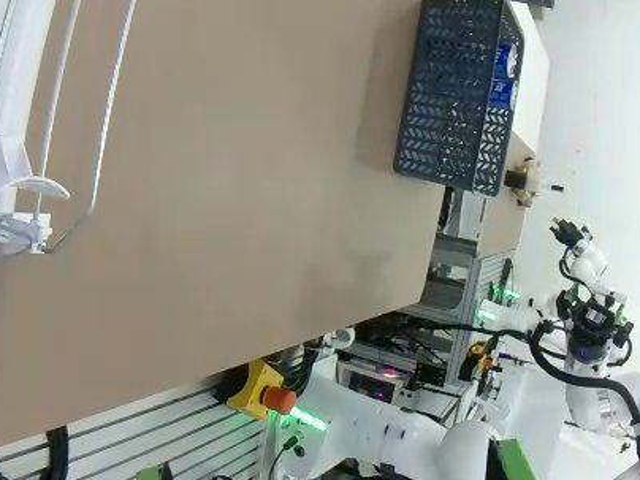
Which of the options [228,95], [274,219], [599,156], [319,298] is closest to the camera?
[228,95]

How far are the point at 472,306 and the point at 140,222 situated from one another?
8.635 feet

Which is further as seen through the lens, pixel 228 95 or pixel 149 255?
pixel 228 95

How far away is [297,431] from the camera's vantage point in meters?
0.955

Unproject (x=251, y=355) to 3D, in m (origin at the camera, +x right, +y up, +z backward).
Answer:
(-0.074, -0.123, -0.600)

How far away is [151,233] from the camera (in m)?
0.428

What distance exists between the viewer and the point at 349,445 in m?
0.945

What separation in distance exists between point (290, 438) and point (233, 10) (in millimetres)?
734

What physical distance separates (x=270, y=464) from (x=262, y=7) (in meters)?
0.783

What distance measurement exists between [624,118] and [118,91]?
212.56 inches

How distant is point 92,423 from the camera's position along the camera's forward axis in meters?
0.587

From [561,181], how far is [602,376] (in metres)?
4.469

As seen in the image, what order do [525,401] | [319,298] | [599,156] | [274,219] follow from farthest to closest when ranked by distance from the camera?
[599,156] > [525,401] > [319,298] > [274,219]

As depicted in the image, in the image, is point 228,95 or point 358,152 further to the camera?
point 358,152

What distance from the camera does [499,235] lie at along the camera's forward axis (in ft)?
9.935

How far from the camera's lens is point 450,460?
842 millimetres

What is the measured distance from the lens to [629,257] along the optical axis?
484.0cm

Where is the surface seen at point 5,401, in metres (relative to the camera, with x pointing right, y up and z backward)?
(-0.208, -0.101, -0.327)

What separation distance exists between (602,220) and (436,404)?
2.813 m

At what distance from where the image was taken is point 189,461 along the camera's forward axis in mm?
766

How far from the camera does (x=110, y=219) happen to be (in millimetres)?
388

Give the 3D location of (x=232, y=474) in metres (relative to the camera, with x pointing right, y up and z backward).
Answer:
(-0.147, -0.385, -0.882)

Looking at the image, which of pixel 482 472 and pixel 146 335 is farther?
pixel 482 472
